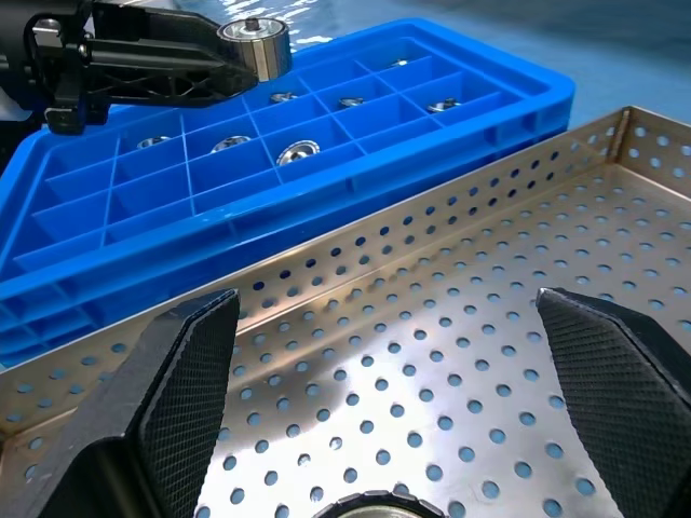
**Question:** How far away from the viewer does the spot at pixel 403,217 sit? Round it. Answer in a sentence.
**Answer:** Seen from the camera, the spot at pixel 403,217 lies at a depth of 24 cm.

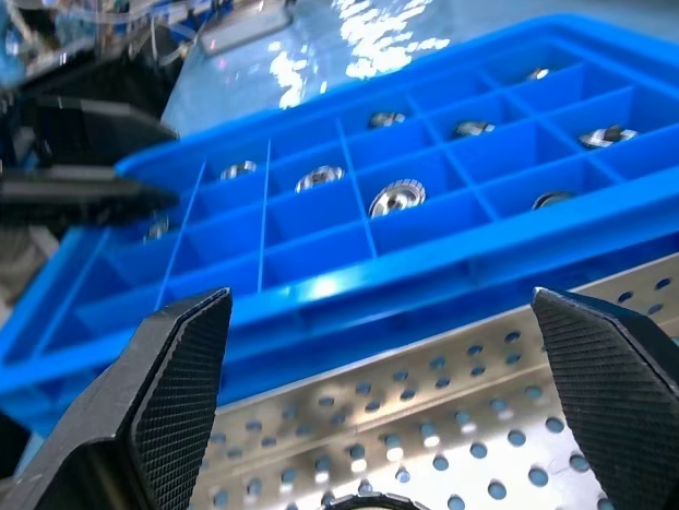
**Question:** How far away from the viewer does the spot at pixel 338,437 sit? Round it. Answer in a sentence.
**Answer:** Seen from the camera, the spot at pixel 338,437 lies at a depth of 17 cm.

